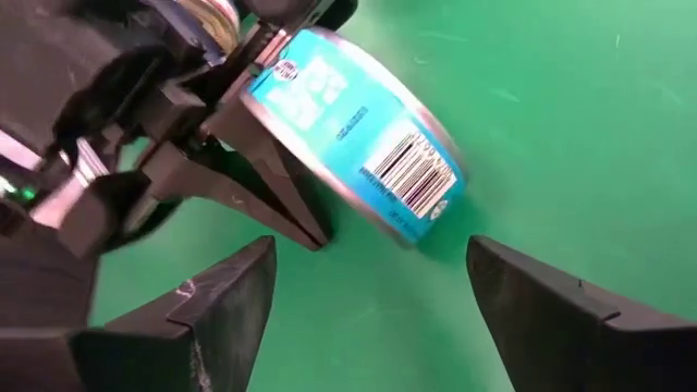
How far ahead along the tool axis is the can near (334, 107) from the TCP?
2.2 cm
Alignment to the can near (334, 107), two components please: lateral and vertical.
1.4 cm to the left; 4.1 cm up
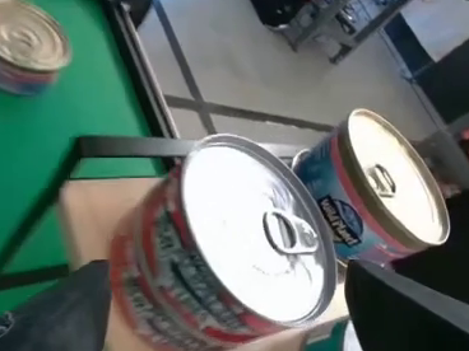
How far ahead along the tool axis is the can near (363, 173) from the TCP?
10.2 cm
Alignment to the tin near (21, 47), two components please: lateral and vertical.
16.7 cm to the left; 6.2 cm up
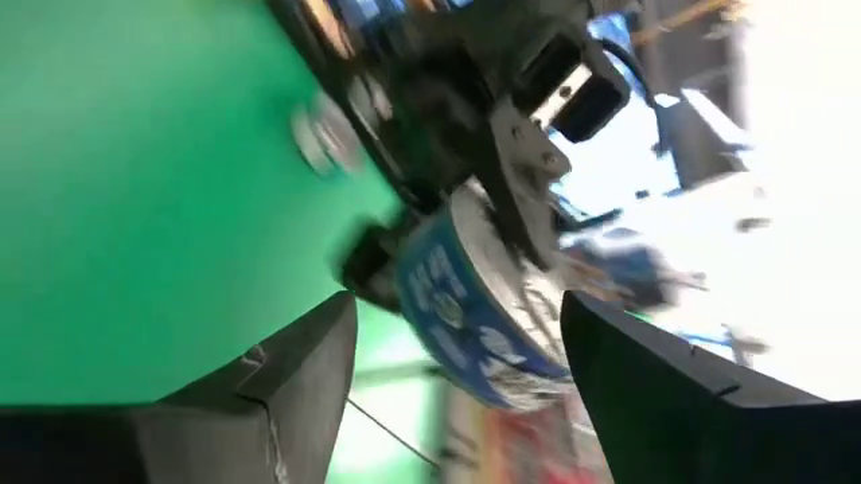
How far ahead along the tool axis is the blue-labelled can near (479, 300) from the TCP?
2.2 cm
